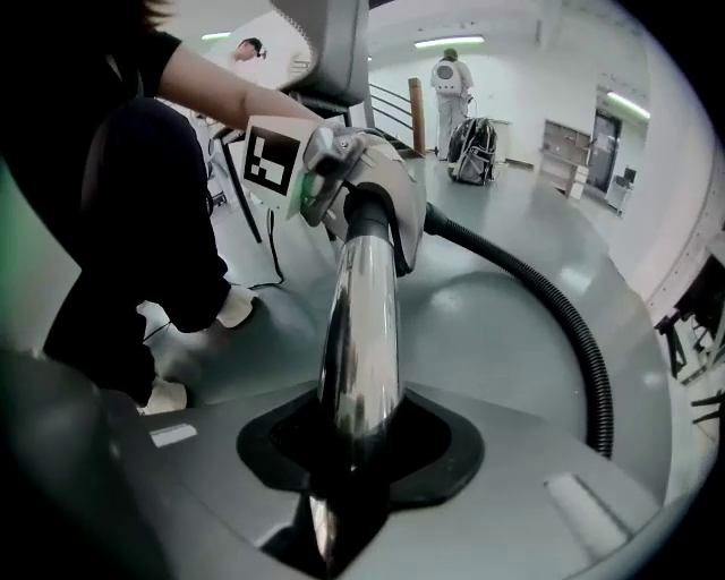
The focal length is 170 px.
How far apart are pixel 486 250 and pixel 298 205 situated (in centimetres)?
30.1

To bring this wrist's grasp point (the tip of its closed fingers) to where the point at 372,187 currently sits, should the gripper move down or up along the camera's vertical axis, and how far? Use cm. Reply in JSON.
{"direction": "up", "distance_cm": 13.9}

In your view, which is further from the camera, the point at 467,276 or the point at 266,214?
the point at 266,214

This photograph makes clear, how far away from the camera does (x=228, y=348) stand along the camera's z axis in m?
0.28

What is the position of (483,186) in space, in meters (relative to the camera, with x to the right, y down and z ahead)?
(0.712, -0.636, 0.791)

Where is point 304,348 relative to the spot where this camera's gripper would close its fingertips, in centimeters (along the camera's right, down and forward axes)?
(-8.8, 3.6, 15.5)

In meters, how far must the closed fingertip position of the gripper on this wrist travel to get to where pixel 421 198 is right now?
0.14

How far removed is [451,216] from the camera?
0.53m

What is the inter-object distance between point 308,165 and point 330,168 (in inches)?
0.67

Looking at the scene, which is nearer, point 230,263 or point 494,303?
point 494,303

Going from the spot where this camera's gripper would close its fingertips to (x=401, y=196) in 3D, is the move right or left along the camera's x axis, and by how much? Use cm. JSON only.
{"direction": "right", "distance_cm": 3.7}

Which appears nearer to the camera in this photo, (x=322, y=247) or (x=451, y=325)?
(x=451, y=325)

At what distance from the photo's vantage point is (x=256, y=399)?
0.06 meters

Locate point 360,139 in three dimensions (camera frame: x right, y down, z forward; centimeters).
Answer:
(-0.2, -12.0, 10.7)

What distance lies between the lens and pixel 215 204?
87.69 inches

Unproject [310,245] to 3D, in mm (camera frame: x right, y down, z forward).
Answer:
(-157, -146, 495)

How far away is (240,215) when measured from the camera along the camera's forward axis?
1111mm

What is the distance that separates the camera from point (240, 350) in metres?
0.28

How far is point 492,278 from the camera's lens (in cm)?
28.8

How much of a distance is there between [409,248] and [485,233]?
446 millimetres

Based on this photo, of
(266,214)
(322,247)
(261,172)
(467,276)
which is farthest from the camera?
(266,214)

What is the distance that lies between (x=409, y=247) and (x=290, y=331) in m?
0.25

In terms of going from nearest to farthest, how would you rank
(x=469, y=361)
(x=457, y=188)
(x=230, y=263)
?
(x=469, y=361), (x=230, y=263), (x=457, y=188)

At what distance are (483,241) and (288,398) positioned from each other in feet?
1.10

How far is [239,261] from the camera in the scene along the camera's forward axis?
0.54m

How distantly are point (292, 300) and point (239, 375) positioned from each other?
0.574 ft

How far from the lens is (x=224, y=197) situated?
2.12 m
